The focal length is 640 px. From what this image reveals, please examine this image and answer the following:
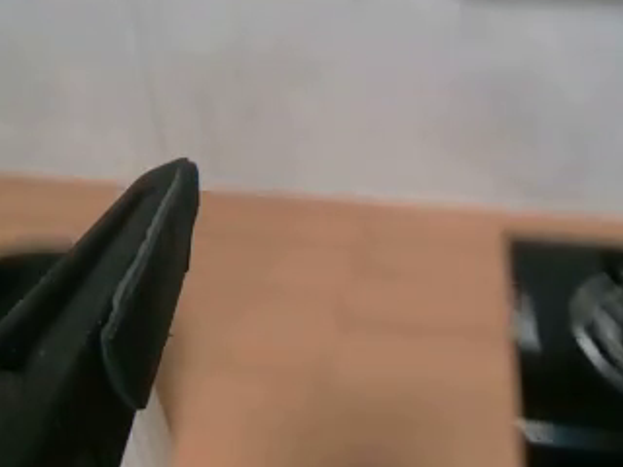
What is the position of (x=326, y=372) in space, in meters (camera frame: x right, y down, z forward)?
(0.017, 0.143, 0.667)

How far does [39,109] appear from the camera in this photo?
98.6 cm

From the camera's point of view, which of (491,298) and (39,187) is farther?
(39,187)

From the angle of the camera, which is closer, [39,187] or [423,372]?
[423,372]

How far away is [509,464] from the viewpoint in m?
0.56

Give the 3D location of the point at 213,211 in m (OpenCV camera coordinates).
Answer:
(-0.139, -0.033, 0.948)

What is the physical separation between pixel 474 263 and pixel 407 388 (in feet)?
0.77

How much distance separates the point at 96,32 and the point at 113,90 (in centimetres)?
8.5

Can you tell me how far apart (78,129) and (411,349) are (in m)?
0.61

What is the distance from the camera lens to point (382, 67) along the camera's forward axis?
831mm

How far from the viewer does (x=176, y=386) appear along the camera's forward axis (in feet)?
2.18

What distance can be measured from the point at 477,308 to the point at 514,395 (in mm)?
135

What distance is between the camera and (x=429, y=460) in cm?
56.8

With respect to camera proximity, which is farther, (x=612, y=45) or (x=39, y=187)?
(x=39, y=187)

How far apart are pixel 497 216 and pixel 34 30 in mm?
696

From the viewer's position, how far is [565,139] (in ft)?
2.75

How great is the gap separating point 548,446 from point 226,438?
29.4 centimetres

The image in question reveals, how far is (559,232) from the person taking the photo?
0.86 meters

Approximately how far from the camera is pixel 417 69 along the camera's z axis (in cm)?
82.2

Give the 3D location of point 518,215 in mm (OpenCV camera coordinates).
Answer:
(302, -26, 897)

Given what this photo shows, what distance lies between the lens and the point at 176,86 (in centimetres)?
91.3
